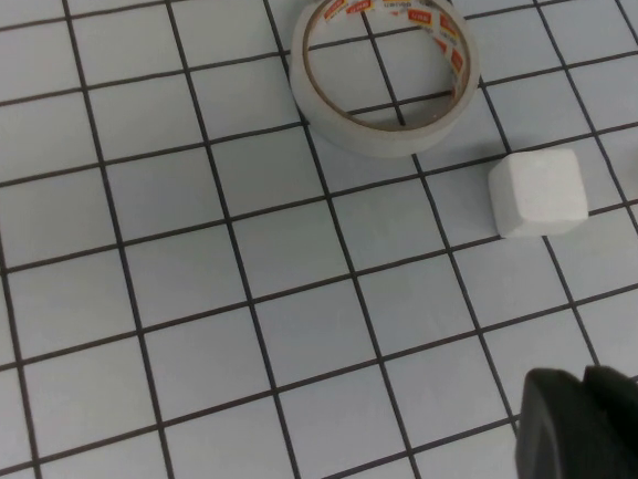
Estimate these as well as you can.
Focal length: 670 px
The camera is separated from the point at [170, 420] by 11.2 inches.
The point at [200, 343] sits 11.7 inches from the camera.
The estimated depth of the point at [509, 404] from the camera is 12.1 inches.
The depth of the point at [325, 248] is 12.6 inches.
